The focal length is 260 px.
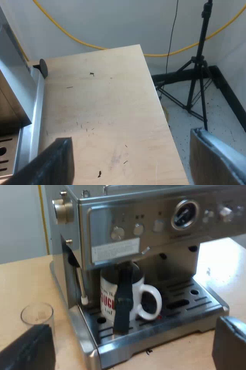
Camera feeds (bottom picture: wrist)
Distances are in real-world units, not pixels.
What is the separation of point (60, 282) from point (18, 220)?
50.4 cm

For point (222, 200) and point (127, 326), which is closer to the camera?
point (127, 326)

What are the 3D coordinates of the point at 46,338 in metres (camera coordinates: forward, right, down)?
(0.109, -0.031, 0.025)

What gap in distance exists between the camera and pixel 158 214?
35.0 cm

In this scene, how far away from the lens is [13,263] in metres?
0.725

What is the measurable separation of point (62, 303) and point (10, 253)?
1.753ft

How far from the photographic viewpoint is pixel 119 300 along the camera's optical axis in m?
0.354

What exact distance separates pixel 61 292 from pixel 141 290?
0.655 ft

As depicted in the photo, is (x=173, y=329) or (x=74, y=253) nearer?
(x=74, y=253)

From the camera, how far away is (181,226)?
15.11 inches

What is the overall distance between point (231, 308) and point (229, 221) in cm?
28.6

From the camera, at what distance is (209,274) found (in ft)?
2.406

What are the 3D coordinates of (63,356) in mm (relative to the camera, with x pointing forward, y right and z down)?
(509, -114, 151)

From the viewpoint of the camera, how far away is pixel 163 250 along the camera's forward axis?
1.299 ft

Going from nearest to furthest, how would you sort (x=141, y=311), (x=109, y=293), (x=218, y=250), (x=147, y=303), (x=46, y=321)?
(x=46, y=321)
(x=109, y=293)
(x=141, y=311)
(x=147, y=303)
(x=218, y=250)

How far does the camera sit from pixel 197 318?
531 mm

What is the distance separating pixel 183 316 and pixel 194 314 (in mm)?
23

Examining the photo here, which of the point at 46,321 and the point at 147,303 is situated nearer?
the point at 46,321

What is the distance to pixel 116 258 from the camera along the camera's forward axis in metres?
0.365

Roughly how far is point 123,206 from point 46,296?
1.262 feet

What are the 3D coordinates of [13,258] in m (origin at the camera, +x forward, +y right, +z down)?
(1.022, -0.419, -0.073)

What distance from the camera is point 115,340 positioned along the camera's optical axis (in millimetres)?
478

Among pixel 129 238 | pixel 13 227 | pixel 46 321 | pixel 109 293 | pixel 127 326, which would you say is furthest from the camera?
pixel 13 227
